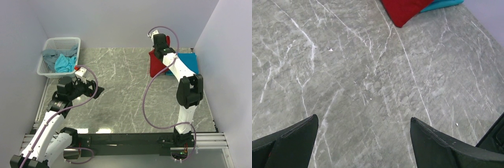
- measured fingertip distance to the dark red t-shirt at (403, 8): 18 inches
